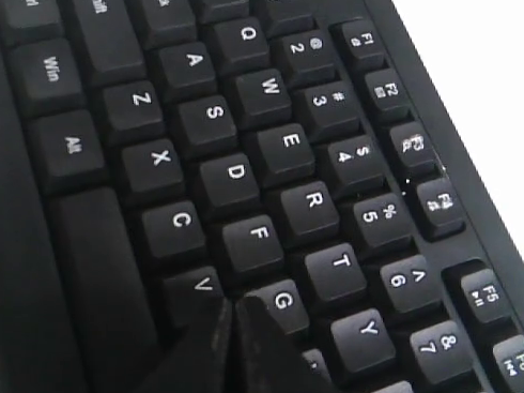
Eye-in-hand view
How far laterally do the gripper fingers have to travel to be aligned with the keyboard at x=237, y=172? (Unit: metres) 0.002 meters to the right
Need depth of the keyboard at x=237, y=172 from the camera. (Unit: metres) 0.147 meters
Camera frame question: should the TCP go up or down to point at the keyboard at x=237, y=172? Up
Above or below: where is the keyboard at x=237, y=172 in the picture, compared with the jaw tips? Above
